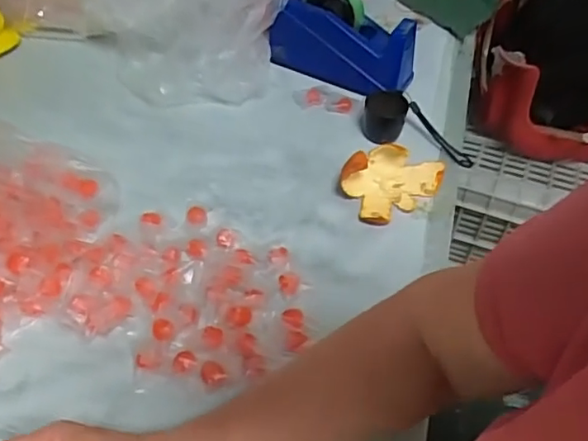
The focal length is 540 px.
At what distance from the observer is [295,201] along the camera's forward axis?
632 mm

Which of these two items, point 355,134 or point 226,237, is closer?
point 226,237

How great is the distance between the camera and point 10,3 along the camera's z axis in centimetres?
81.4

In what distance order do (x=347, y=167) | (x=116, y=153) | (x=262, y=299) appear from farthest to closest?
(x=116, y=153) > (x=347, y=167) > (x=262, y=299)

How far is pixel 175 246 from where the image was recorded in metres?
0.574

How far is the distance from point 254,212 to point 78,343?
228 mm

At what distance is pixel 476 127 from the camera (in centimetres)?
90.9

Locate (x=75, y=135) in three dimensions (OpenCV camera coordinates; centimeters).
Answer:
(-28.3, -11.0, 70.5)

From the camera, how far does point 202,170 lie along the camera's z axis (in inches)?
26.16

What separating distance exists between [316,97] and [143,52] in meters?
0.268

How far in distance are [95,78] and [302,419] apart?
1.917 feet

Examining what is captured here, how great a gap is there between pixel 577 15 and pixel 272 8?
442mm

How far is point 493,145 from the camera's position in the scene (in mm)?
924

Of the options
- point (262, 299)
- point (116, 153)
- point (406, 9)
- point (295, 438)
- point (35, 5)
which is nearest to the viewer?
point (295, 438)

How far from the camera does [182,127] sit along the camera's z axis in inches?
28.02

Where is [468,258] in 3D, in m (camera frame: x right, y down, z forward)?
(0.305, 0.066, 0.950)

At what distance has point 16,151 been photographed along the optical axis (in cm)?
58.6

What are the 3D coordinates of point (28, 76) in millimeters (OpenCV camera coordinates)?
(-367, -199, 751)

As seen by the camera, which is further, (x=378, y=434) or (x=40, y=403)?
(x=40, y=403)

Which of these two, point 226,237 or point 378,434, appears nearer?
point 378,434

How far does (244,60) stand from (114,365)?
43.3 cm

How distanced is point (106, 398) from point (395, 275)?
0.979 feet

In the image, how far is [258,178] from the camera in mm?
652
